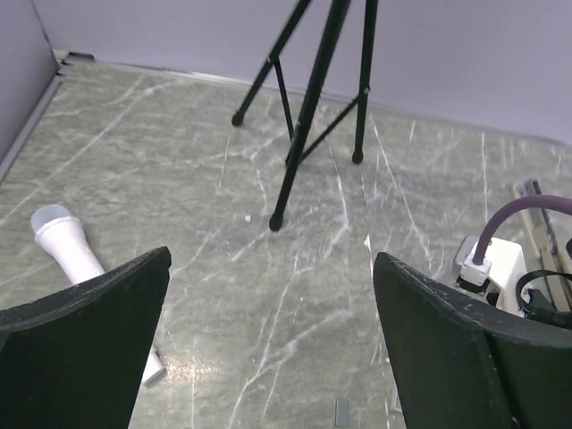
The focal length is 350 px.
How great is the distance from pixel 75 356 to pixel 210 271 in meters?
0.365

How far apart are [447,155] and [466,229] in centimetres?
15.8

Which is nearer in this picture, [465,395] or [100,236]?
[465,395]

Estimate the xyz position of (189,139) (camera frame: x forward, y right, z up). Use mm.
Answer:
(551, -151, 121)

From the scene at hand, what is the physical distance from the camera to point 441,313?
8.3cm

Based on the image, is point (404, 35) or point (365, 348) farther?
point (404, 35)

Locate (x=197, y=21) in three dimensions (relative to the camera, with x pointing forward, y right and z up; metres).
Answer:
(0.569, -0.142, 0.320)

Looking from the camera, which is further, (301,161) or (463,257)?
(301,161)

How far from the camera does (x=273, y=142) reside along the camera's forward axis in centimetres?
58.2

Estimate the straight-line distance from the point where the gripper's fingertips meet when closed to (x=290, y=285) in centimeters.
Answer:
31.3

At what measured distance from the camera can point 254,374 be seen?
0.389 meters

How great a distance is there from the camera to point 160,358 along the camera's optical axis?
1.248 ft

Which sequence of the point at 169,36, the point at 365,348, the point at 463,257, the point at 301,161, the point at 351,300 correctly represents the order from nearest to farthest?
1. the point at 463,257
2. the point at 365,348
3. the point at 351,300
4. the point at 301,161
5. the point at 169,36

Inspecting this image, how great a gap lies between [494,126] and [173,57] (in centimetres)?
64.9

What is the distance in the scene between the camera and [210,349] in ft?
1.296

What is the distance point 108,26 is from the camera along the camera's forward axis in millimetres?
578

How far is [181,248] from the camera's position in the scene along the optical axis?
1.486ft

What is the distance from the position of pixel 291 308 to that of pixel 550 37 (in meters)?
0.603

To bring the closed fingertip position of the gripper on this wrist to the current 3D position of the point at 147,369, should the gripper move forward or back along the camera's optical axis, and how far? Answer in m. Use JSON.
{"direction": "forward", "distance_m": 0.200}

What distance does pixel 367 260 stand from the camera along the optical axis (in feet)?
1.624

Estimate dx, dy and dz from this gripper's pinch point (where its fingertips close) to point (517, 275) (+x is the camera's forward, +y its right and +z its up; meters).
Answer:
(0.149, 0.206, -0.033)

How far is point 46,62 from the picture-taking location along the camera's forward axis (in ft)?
1.951

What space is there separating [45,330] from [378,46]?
2.121 feet

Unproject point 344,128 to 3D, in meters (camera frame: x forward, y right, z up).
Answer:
(0.632, 0.108, 0.160)

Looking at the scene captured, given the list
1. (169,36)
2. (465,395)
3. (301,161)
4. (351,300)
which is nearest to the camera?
(465,395)

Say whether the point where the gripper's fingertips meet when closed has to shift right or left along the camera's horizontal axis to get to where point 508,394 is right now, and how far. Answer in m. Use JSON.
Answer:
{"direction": "right", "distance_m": 0.045}

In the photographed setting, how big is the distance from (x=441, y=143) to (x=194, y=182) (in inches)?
18.32
